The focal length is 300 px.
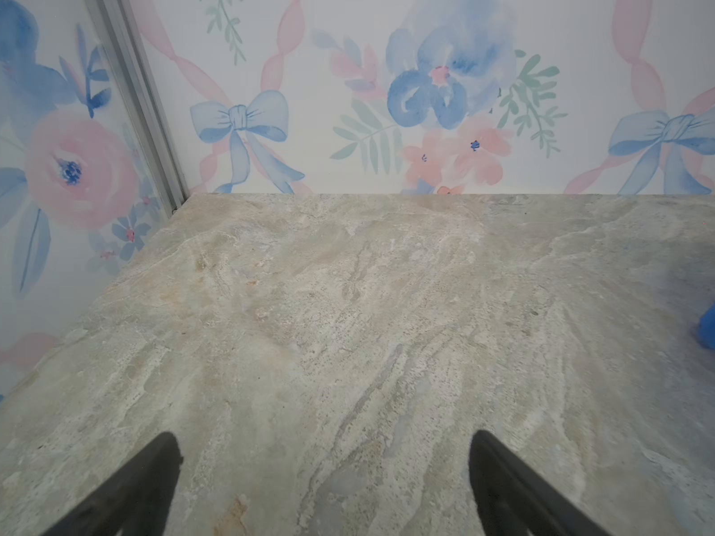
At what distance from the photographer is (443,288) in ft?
0.991

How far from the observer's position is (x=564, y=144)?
442 mm

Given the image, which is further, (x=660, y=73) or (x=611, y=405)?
(x=660, y=73)

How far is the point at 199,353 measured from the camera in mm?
233

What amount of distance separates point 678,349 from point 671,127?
323mm

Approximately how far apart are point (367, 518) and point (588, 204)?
454 millimetres

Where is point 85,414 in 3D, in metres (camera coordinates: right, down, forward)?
(-0.193, 0.097, 0.190)

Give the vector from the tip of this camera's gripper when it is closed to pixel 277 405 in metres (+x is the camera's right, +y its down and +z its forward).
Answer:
(-0.045, 0.038, 0.112)

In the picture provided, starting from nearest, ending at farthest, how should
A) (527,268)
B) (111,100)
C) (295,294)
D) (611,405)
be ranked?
(611,405), (295,294), (527,268), (111,100)

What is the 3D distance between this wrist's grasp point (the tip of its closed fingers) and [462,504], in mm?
122

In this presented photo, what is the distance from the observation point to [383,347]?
9.69 inches

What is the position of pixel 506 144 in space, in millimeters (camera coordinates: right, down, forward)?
(201, -158, 441)

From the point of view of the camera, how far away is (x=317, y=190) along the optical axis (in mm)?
474

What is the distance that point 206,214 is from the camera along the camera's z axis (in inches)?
15.76

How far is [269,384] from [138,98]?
40.2cm

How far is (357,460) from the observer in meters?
0.182

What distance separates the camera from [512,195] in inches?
17.91

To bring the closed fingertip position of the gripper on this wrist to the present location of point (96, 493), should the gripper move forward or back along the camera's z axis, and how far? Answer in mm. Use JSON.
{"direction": "back", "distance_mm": 32}

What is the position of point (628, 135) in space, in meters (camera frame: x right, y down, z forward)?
(0.349, -0.162, 0.437)

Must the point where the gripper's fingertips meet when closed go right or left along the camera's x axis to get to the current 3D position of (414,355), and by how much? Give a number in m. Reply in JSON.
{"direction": "right", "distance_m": 0.054}

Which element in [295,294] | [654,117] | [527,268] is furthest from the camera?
[654,117]

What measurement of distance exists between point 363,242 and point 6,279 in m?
0.350

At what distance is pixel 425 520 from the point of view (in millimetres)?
162

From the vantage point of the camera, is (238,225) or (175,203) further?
(175,203)

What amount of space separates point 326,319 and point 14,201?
1.014 feet

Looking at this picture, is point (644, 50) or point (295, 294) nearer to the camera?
point (295, 294)

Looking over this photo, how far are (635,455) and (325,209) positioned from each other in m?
0.354
